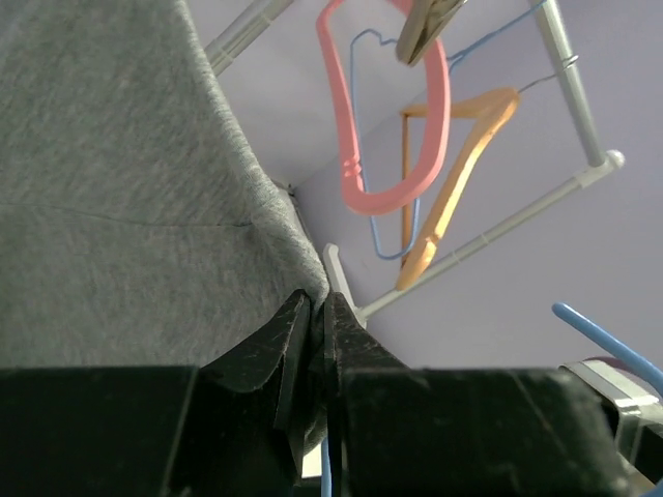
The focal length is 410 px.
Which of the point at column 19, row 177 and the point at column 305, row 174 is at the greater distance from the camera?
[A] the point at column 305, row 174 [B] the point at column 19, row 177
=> A
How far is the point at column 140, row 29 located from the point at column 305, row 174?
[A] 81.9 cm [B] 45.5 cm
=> A
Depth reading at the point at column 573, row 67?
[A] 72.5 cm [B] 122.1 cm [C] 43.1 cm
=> C
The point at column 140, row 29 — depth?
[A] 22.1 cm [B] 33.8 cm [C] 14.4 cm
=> C
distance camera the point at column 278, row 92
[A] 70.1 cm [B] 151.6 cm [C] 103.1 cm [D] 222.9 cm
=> A
